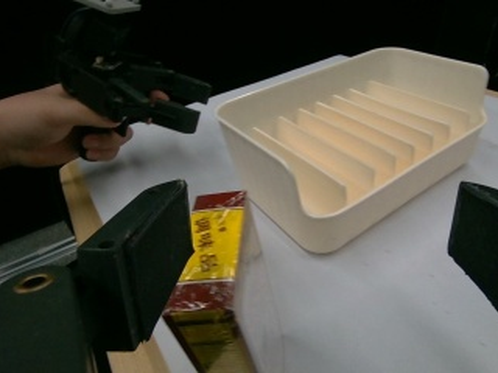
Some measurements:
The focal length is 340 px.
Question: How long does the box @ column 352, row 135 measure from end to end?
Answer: 24.2 centimetres

